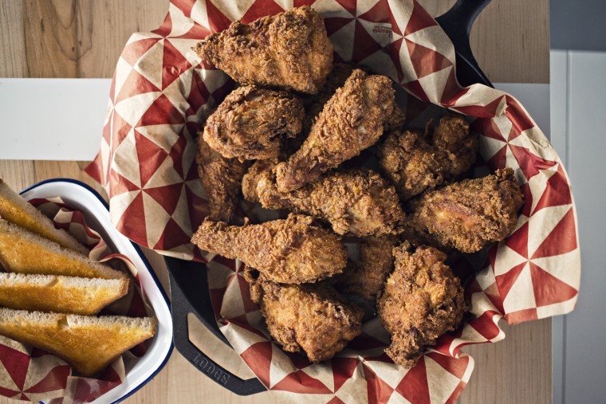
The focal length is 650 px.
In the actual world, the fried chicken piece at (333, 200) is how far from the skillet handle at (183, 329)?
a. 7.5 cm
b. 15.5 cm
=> b
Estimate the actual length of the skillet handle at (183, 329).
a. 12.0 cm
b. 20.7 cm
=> a
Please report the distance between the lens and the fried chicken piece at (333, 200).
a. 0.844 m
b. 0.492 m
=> b
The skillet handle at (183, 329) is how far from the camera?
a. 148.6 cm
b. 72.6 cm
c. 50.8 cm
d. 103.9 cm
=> c
